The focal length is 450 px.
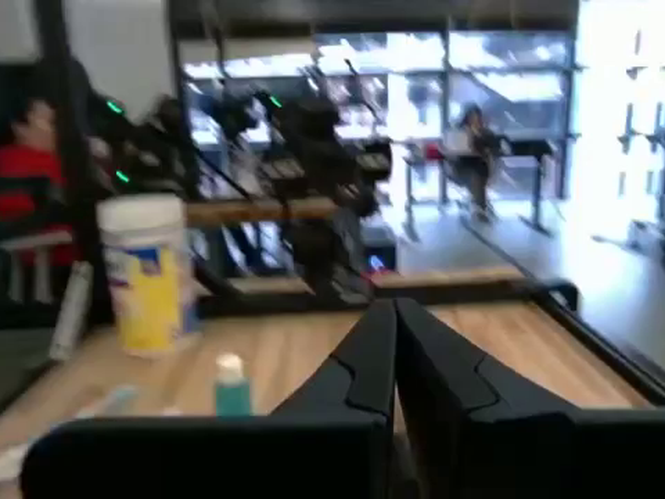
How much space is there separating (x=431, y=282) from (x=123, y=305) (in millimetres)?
495

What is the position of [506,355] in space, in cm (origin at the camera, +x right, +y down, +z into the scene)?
(23.1, 14.0, 58.5)

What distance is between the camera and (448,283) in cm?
80.0

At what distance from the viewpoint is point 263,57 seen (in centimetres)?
419.4

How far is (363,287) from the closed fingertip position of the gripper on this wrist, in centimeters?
65.8

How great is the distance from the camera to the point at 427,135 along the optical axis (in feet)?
15.189

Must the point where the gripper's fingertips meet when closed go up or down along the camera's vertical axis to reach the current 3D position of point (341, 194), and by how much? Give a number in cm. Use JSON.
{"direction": "up", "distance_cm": 9.0}

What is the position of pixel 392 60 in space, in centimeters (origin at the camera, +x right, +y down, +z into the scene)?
(60.4, -188.8, 443.9)

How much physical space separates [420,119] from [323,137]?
4319 millimetres

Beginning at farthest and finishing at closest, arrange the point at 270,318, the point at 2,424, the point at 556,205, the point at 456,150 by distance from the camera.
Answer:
the point at 556,205 → the point at 456,150 → the point at 270,318 → the point at 2,424

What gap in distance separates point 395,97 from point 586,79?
6.665ft

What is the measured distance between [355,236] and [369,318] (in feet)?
2.165

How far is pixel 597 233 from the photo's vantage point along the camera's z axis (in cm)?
385.6

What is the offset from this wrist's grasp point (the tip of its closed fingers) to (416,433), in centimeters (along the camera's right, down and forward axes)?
(-0.1, 1.7, -2.6)

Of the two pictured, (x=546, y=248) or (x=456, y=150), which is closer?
(x=546, y=248)

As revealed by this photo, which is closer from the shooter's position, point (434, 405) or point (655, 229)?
point (434, 405)

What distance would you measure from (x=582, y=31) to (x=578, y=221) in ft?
6.438

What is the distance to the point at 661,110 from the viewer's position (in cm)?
453.7

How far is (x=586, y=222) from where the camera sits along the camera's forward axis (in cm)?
420.7

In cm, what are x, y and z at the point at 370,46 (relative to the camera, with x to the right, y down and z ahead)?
(37.9, -200.3, 439.7)

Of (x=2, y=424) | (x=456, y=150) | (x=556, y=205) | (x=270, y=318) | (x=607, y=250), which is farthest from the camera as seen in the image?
(x=556, y=205)

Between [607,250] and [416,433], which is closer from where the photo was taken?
[416,433]

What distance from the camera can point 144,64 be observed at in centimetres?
354.8

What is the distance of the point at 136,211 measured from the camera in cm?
59.0

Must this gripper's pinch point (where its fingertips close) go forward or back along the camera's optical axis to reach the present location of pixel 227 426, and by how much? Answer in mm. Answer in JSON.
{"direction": "back", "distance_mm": 73}

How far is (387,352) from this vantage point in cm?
7.6

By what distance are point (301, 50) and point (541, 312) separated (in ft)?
13.224
